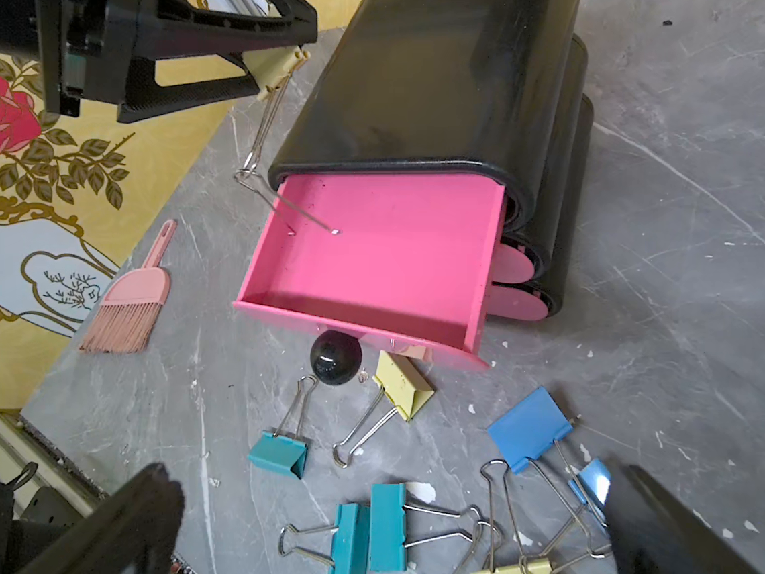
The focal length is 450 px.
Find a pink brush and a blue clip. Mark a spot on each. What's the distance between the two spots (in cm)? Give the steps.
Pink brush: at (121, 326), depth ≈ 58.3 cm
Blue clip: at (533, 424), depth ≈ 31.6 cm
Difference in the image plane ≈ 44.2 cm
Depth difference = 58.3 − 31.6 = 26.7 cm
Total distance = √(difference in the image plane² + depth difference²) = √(44.2² + 26.7²) = 51.6 cm
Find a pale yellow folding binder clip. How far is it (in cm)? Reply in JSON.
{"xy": [398, 380], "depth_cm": 37.2}
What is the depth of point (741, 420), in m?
0.286
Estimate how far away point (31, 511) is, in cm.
45.9
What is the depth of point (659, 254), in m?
0.363
